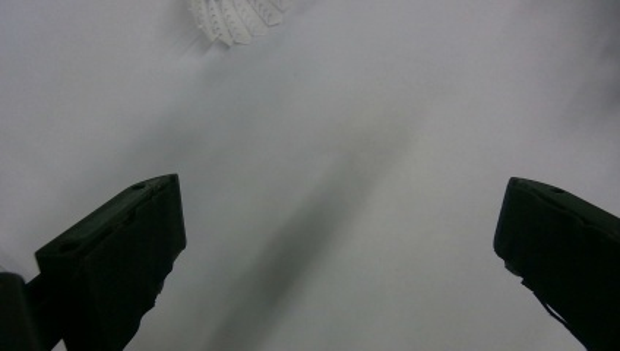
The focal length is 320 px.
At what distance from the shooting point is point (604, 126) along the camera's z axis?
21.0 cm

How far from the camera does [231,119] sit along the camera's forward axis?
18.7 cm

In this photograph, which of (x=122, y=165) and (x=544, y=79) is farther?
(x=544, y=79)

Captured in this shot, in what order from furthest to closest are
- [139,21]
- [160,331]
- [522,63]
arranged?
[522,63], [139,21], [160,331]

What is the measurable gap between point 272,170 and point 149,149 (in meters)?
0.071

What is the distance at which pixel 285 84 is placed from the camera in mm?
193

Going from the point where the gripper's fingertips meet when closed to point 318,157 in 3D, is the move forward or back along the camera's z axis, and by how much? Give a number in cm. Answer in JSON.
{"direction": "forward", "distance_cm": 7.6}

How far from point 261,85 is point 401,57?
0.300 feet

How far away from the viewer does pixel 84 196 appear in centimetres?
17.4

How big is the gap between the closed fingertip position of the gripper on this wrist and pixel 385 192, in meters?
0.085

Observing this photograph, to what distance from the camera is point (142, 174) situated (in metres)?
0.178

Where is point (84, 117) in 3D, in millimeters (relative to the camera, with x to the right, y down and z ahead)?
(-128, -33, 179)

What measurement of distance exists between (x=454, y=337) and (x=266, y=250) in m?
0.120

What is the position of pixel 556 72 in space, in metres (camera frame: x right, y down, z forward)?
(0.166, -0.070, 0.213)

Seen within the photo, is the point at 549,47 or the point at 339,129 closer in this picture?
the point at 339,129

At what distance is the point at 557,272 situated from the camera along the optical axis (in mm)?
70

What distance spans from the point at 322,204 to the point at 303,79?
0.252 feet

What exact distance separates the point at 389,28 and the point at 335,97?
0.197ft

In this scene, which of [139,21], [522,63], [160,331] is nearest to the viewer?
[160,331]

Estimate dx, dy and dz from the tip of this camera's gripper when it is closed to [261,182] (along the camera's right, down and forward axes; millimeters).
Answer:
(-38, -4, 71)

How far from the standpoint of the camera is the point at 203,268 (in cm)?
17.5

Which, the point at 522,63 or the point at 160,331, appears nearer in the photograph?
the point at 160,331

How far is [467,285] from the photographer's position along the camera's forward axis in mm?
188

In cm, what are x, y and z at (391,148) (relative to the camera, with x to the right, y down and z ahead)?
(5.0, -1.7, 19.5)

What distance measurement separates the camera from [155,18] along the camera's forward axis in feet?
0.624

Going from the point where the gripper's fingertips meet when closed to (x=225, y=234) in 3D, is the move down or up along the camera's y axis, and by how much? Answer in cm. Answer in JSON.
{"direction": "down", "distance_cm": 2.6}
